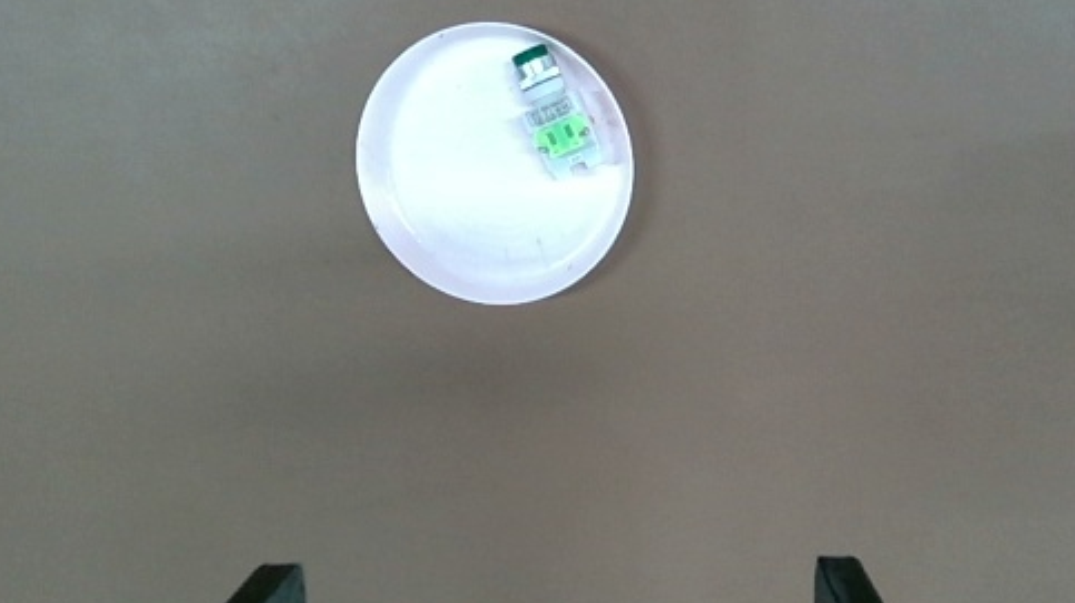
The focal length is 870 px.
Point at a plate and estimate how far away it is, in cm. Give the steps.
Location: (464, 199)
Edge pixels: (495, 23), (495, 303)
Apparent size = 303 − 23 = 280 px
Real size ≈ 18.4 cm
Distance from the camera = focal length × real size ÷ apparent size = 870 × 18.4 ÷ 280 = 57.2 cm
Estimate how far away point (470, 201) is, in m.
0.585
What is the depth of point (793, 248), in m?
0.566
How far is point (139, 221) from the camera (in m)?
0.620
